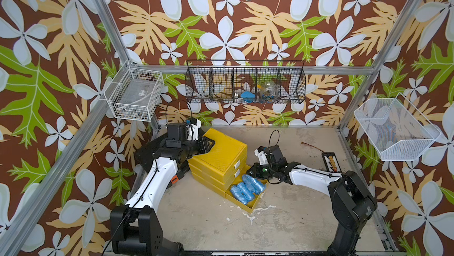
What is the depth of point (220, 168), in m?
0.781
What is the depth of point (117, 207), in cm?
43.7
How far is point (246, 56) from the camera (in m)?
0.913
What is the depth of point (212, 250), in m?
0.795
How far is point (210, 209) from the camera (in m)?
0.908
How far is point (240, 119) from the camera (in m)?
1.239
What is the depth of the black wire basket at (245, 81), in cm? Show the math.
Edge pixels: (245, 59), (245, 103)
Real size ~ 21.6 cm
Size in pixels = 103 - 59 = 44 px
Focal length ~ 190 px
Distance from the camera = focal length * real size / size in pixels = 190 * 21.6 / 44 = 93.3 cm
